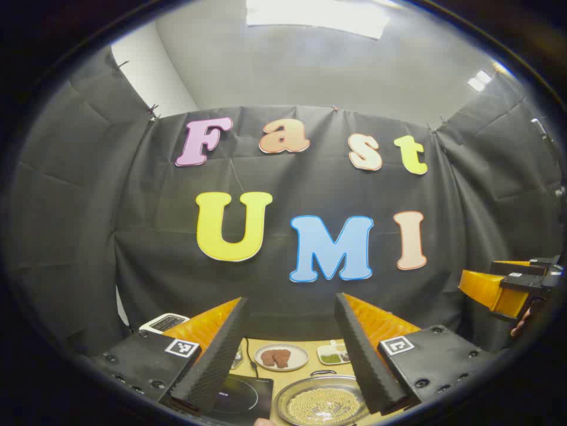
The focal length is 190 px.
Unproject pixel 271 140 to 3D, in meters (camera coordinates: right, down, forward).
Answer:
(-0.066, -0.434, 0.930)

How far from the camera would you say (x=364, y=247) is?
764 millimetres

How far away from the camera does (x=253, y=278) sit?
2.465ft

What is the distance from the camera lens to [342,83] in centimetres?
180.9

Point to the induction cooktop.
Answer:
(240, 395)

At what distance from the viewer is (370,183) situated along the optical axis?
84.1 centimetres

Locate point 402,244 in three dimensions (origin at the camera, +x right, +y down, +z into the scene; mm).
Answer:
(563, 168, 754)

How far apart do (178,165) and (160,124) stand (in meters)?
0.456

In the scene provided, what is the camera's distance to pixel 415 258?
0.732 meters

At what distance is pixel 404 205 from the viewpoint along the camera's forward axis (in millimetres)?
801

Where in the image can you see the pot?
(321, 402)

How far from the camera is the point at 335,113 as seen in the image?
957 millimetres

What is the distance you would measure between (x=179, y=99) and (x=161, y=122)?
1632 mm

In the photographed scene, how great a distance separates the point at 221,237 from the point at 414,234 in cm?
91.2

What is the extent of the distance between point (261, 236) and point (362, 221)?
44.8cm

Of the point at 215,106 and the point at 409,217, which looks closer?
the point at 409,217

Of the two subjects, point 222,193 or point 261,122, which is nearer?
point 222,193

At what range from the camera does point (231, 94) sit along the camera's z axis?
223.1 centimetres

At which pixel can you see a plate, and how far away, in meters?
(281, 357), 0.540 meters

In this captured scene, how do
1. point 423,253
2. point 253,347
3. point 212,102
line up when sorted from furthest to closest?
1. point 212,102
2. point 423,253
3. point 253,347
